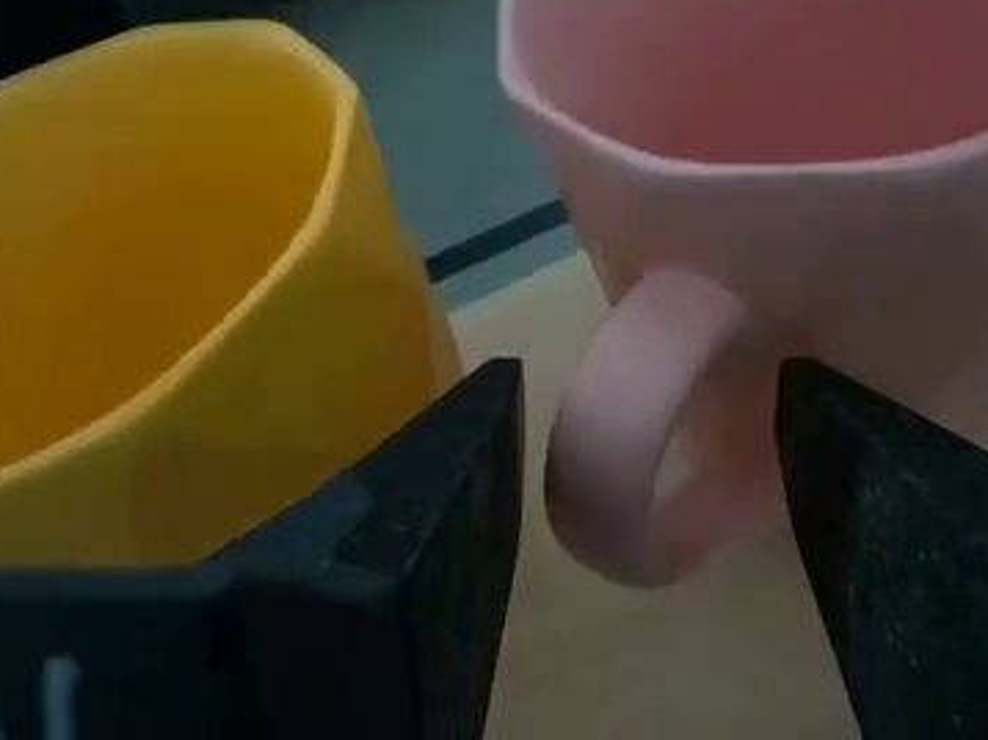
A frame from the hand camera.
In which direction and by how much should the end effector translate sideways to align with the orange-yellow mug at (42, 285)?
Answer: 99 millimeters to the left.
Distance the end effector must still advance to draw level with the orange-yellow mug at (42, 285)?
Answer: Approx. 39 millimeters.
